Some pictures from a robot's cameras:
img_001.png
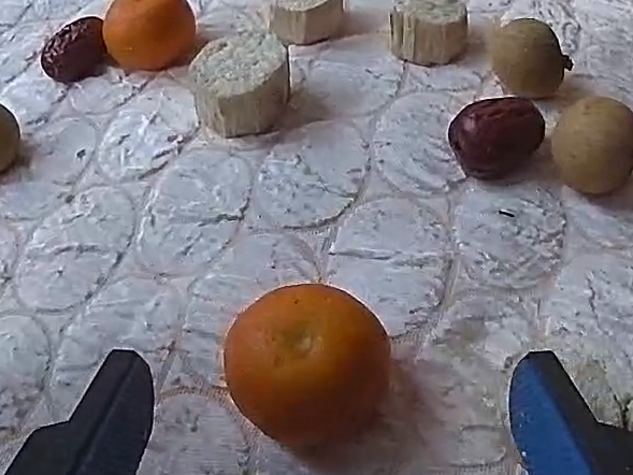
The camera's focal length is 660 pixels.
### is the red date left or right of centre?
left

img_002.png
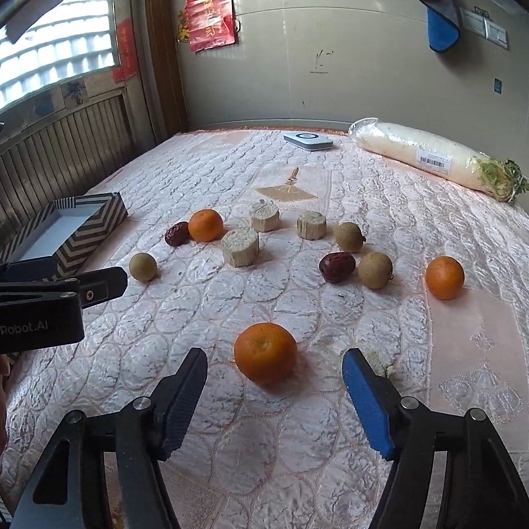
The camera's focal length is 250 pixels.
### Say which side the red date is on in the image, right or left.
left

